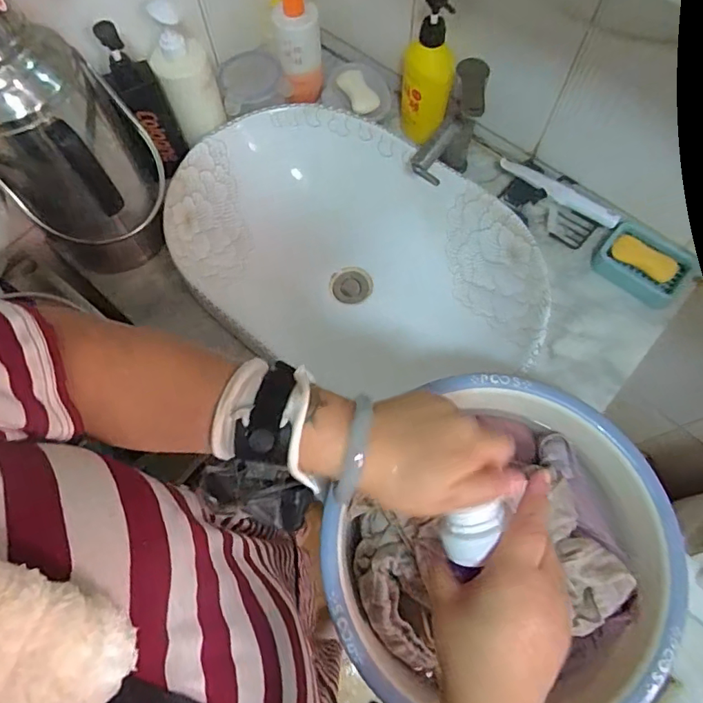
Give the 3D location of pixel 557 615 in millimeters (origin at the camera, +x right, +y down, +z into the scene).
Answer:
(127, 163, 317)

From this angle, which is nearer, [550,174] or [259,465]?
[259,465]

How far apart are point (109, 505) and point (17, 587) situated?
0.261ft

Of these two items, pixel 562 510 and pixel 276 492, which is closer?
pixel 276 492

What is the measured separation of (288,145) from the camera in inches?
32.67

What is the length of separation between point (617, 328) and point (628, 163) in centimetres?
23.2

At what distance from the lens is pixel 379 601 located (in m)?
0.491

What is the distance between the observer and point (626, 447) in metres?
0.549

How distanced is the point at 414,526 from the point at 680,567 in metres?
0.270

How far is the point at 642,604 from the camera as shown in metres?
0.513

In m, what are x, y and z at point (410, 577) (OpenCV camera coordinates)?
(0.055, 0.214, 0.484)

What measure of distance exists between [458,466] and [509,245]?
0.502 metres

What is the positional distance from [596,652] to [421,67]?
2.516ft

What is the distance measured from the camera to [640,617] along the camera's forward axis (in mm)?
506

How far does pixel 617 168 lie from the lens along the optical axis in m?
0.739

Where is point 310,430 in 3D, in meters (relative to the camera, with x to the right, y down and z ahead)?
(-0.027, 0.050, 0.325)

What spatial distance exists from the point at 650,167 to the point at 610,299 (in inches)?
7.37

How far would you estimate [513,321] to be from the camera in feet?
2.300

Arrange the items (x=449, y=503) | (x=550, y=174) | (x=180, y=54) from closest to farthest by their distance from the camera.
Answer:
1. (x=449, y=503)
2. (x=180, y=54)
3. (x=550, y=174)

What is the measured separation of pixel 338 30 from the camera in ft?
2.902

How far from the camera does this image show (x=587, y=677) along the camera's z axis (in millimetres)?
498

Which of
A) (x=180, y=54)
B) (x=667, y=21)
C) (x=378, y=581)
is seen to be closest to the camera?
(x=378, y=581)

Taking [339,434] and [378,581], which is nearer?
[339,434]
